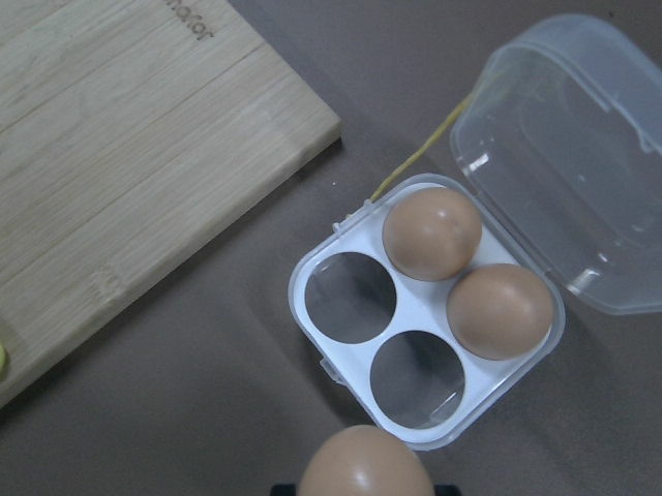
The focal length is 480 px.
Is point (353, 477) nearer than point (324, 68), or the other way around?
point (353, 477)

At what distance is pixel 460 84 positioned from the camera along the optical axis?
285 millimetres

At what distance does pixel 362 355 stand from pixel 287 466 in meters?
0.068

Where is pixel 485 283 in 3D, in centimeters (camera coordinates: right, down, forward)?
(6.5, 1.4, 20.3)

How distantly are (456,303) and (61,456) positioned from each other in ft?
0.644

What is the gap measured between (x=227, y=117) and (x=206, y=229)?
0.062 meters

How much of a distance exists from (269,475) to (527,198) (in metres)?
0.177

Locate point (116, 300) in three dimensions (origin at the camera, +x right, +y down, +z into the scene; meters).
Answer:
(-0.102, 0.023, 0.228)

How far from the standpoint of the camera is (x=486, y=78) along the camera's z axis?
166 mm

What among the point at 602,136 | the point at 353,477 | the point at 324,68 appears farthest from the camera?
the point at 324,68

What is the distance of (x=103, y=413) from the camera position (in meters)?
0.230

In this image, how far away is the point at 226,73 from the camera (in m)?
0.260

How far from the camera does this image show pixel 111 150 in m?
0.246

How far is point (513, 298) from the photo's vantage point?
0.196 m

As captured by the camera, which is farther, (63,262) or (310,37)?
(310,37)

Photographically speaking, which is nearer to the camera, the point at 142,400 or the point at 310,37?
the point at 142,400

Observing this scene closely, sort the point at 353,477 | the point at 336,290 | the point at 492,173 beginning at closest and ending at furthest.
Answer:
the point at 353,477, the point at 492,173, the point at 336,290

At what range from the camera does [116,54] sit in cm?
25.9

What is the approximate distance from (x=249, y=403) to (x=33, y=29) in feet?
0.762

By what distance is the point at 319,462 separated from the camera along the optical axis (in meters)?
0.141

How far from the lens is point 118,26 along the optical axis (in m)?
0.263

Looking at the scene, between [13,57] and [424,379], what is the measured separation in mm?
275

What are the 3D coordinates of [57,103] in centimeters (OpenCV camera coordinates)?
(-14.3, -7.7, 25.0)
